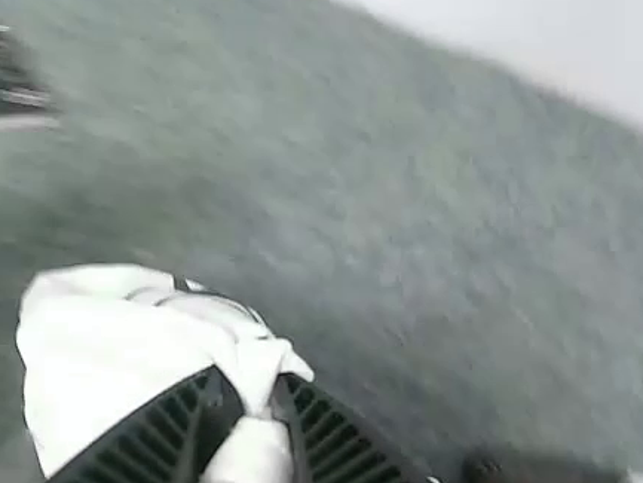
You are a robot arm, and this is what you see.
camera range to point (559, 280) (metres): 0.417
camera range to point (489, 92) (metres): 0.467
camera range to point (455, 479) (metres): 0.344
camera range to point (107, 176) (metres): 0.363
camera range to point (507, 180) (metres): 0.440
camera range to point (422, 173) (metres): 0.423
